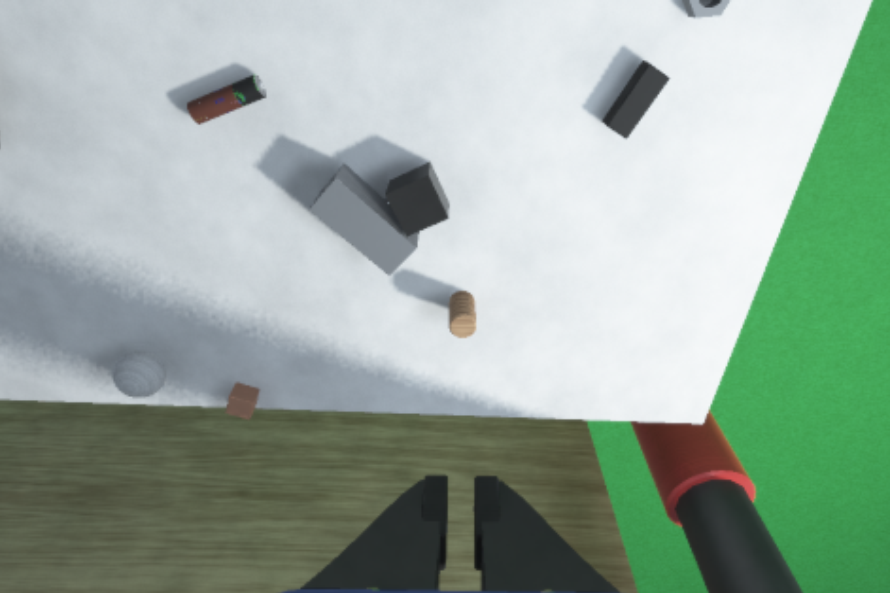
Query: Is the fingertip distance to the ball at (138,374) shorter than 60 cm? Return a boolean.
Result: True
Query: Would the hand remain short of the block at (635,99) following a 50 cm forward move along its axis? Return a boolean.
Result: False
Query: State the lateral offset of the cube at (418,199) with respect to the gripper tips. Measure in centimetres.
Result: Left: 3.1 cm
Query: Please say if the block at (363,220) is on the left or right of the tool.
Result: Left
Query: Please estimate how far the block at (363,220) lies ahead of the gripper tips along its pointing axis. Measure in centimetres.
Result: 25.8 cm
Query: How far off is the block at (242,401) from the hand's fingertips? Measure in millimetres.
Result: 380 mm
